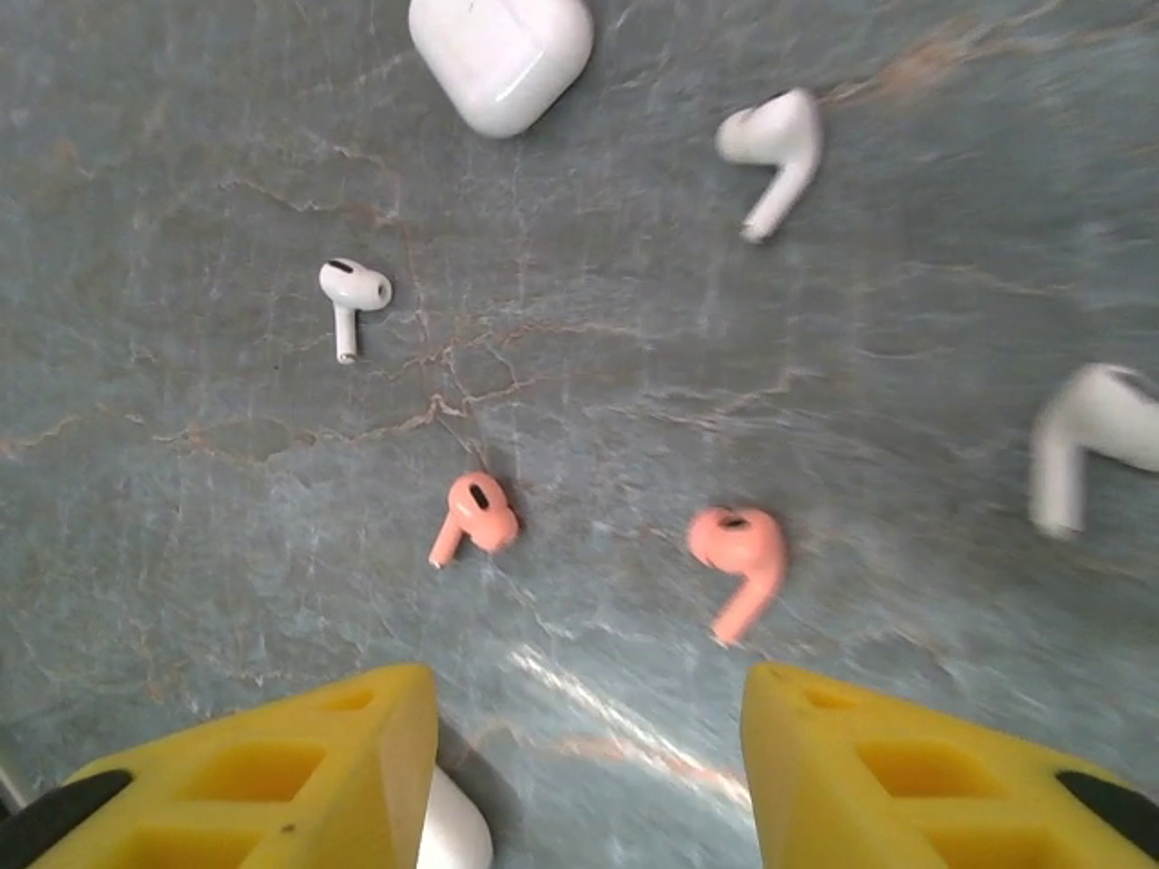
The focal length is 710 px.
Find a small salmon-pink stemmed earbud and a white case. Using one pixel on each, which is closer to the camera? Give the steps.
Small salmon-pink stemmed earbud: pixel (734, 542), depth: about 15.5 cm
White case: pixel (504, 58), depth: about 18.7 cm
Comparison: 15.5 < 18.7
Closer to the camera: small salmon-pink stemmed earbud
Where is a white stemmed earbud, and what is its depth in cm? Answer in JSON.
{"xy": [355, 288], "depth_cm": 22.1}
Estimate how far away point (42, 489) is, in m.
0.33
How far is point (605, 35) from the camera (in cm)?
19.5
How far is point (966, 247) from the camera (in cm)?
14.8
